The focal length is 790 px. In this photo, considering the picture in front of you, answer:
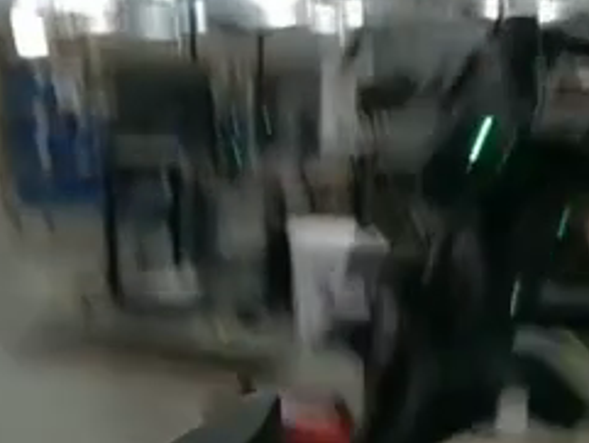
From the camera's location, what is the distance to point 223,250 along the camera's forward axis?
17.260ft

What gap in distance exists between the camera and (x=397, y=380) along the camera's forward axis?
1.472ft

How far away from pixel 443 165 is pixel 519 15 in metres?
0.810

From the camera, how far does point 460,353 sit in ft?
1.349

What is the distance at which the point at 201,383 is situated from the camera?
3.711 m

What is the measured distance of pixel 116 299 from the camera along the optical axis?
5.079 metres

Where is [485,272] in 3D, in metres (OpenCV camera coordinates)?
(0.109, 0.029, 0.439)

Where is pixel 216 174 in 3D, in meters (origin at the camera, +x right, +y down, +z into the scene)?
(-0.477, -0.286, 5.214)

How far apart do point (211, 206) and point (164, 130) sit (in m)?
0.545

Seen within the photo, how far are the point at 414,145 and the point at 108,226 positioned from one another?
189.98 inches

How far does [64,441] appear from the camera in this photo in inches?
122.46

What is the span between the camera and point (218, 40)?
5.178m

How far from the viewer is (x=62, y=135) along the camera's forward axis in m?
5.037

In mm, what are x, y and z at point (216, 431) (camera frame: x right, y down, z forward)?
(-9, 24, 92)

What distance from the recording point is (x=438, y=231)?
1.433ft
